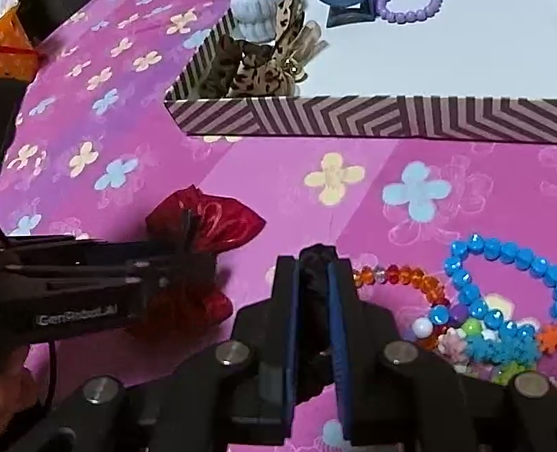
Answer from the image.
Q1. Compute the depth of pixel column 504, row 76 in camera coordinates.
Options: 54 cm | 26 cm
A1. 26 cm

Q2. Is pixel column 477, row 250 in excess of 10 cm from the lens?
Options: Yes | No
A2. Yes

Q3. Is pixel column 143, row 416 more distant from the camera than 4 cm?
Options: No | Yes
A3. Yes

